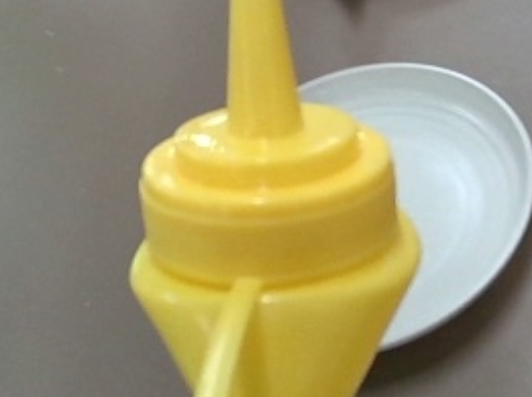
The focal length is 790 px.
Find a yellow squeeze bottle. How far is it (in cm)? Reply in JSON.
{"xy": [276, 261], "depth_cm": 10.8}
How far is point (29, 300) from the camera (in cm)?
48.9
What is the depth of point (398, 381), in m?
0.380
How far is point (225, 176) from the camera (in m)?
0.109
